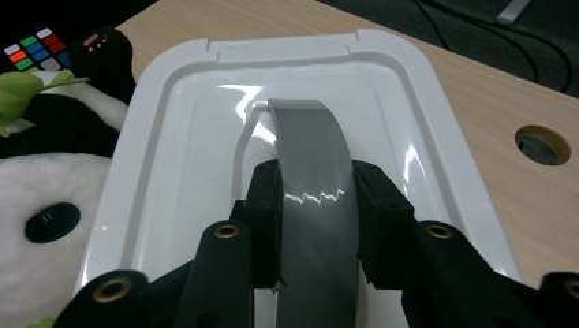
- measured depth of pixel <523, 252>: 9.6 inches
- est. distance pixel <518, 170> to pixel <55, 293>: 15.1 inches
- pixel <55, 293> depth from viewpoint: 7.0 inches
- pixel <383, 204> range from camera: 2.9 inches
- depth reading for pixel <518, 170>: 11.2 inches
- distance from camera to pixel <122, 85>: 10.3 inches
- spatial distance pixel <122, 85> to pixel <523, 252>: 14.7 inches
